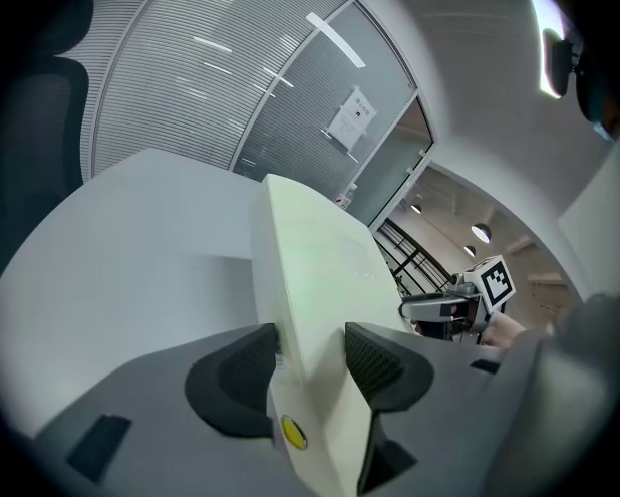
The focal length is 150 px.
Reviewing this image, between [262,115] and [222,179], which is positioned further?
[262,115]

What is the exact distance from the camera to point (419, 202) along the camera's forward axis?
352.7 centimetres

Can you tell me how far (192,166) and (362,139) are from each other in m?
1.404

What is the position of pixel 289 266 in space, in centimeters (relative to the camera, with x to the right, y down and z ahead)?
(-1.5, 1.3, 10.7)

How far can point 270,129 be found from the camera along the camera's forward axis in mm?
898

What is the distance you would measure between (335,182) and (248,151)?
0.853m

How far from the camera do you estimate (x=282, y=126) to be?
3.001ft

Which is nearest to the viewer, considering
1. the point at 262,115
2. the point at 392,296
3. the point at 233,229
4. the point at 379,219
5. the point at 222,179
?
the point at 392,296

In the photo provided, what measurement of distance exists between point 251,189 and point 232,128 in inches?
25.83

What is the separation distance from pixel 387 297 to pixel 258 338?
0.153 m

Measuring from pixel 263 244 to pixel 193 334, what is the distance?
129mm

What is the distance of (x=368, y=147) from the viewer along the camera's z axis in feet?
4.199

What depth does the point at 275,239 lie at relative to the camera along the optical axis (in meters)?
0.112

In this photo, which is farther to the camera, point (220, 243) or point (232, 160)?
point (232, 160)

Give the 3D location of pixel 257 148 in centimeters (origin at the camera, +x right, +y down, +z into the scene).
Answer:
(-38.4, -73.2, 95.8)

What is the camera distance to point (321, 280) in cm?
11.6

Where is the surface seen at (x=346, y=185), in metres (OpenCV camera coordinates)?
(0.384, -0.670, 1.505)

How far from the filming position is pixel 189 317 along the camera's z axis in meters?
0.136

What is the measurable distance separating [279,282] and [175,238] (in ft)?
0.727

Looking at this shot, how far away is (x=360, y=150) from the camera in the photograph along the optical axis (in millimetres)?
1277

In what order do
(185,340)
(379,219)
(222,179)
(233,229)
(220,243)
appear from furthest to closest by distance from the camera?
(379,219) > (222,179) > (233,229) > (220,243) > (185,340)

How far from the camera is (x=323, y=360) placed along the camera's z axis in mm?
90

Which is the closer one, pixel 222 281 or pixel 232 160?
pixel 222 281
